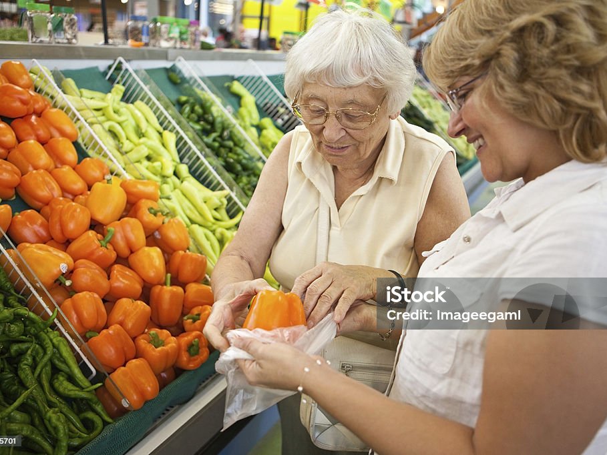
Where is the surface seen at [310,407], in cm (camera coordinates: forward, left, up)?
(161, -2, -51)

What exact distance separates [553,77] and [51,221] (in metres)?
1.92

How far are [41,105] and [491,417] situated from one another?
7.77ft

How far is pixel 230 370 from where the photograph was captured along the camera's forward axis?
4.44 ft

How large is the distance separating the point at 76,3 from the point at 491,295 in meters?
3.34

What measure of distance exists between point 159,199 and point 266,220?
922 mm

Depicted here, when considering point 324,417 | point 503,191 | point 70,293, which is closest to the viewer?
point 503,191

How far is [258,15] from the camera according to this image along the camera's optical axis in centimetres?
985

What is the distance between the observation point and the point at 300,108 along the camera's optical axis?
1813mm

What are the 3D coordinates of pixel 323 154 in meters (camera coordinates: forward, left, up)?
(1.87, -0.07, 0.24)

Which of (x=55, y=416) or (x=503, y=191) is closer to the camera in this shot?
(x=503, y=191)

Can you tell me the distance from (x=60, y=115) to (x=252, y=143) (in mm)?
1453

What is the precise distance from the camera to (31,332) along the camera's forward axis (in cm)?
179

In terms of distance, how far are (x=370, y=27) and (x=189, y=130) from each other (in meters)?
1.91

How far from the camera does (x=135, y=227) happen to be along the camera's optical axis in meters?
2.38

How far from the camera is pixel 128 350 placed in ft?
6.72

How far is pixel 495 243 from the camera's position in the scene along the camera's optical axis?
106 centimetres

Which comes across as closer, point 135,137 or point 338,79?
point 338,79

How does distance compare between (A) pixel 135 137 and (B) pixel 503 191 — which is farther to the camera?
(A) pixel 135 137

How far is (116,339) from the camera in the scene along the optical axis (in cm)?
201

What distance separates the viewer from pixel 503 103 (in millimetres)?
1011

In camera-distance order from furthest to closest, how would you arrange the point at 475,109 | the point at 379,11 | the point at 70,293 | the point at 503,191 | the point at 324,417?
the point at 379,11 > the point at 70,293 > the point at 324,417 > the point at 503,191 > the point at 475,109

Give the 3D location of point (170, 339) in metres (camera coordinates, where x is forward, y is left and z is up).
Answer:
(2.14, 0.50, -0.42)
